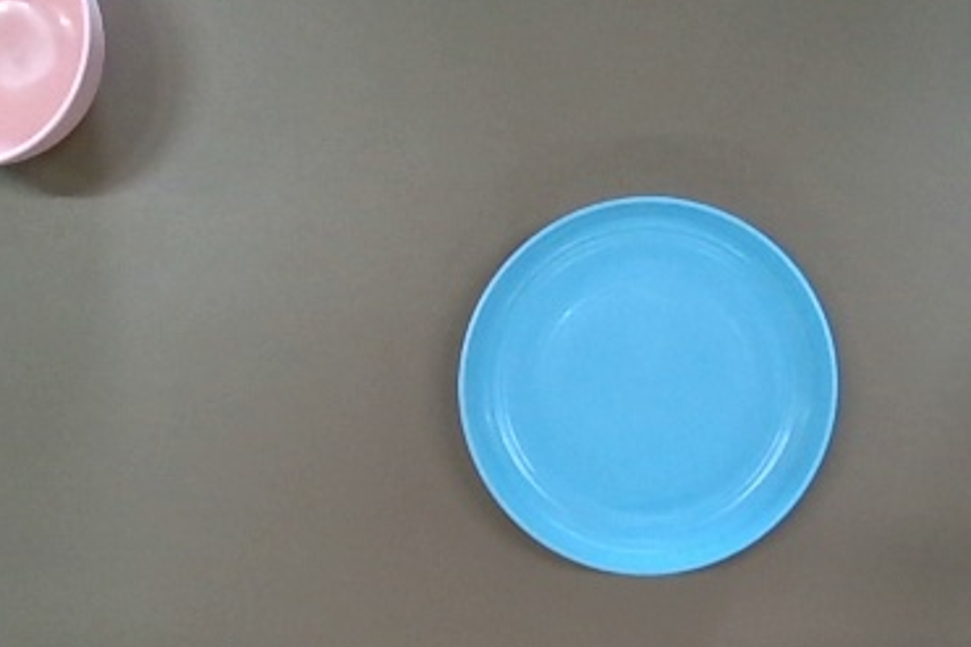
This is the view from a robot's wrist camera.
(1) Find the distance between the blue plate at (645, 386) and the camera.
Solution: 549 millimetres
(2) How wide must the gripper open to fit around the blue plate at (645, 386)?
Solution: 198 millimetres
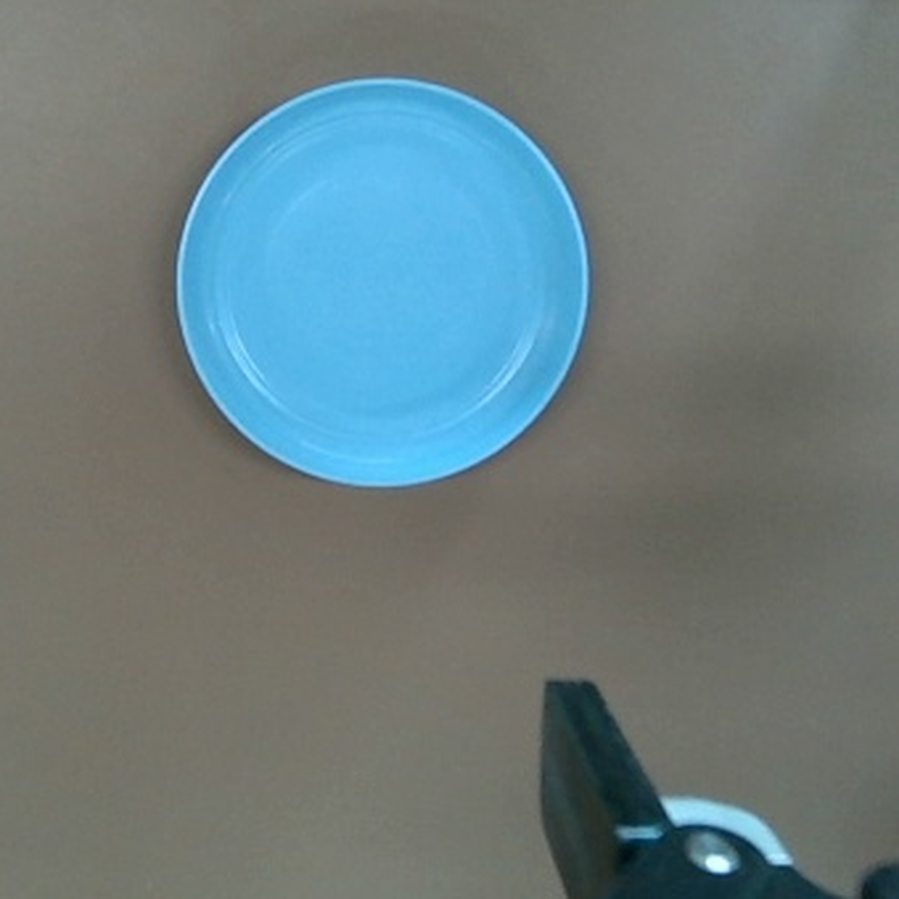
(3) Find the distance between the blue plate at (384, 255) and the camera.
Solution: 510 millimetres
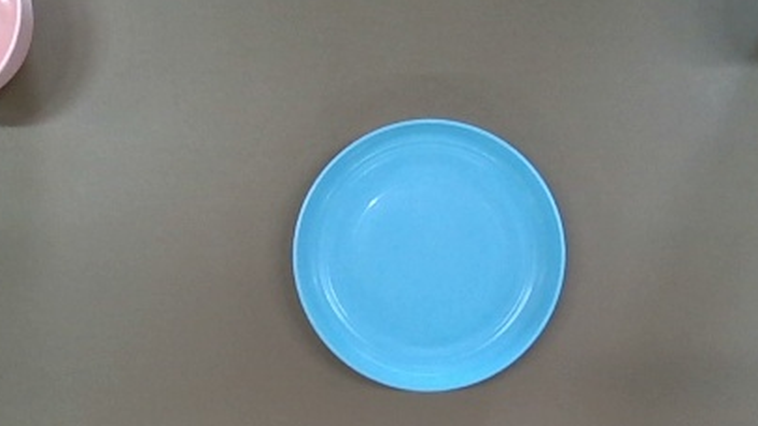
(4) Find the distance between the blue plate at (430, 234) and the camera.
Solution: 542 millimetres
